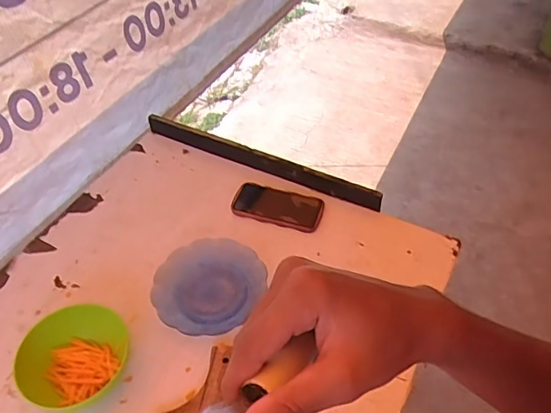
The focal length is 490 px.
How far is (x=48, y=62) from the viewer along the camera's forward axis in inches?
35.07

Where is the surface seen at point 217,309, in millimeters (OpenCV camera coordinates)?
(-94, 168, 790)

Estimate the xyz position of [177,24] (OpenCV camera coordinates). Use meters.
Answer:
(-0.233, -0.434, 1.158)

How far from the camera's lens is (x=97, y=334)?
0.73 m

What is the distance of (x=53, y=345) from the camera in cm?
72.2

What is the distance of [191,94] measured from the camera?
1259 millimetres

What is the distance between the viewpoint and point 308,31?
2.80m

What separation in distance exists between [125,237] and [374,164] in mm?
1293

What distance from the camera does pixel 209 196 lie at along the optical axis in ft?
3.15

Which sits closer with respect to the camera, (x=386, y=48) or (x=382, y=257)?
(x=382, y=257)

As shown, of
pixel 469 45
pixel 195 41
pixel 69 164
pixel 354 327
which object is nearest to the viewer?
pixel 354 327

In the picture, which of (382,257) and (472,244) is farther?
(472,244)

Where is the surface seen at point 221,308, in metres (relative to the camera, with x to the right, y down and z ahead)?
(-0.087, 0.165, 0.791)

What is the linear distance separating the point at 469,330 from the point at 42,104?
2.815ft

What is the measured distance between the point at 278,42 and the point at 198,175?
6.681 feet

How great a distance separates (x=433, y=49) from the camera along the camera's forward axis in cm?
248.0

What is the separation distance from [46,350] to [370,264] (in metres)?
0.53

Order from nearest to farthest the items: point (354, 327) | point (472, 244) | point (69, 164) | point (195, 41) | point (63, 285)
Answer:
point (354, 327) < point (63, 285) < point (69, 164) < point (195, 41) < point (472, 244)

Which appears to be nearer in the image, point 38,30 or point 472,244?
point 38,30

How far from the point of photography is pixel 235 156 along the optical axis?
3.295 feet

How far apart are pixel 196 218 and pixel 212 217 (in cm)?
3.2

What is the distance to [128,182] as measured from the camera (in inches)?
39.68

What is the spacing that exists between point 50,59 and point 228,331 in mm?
591
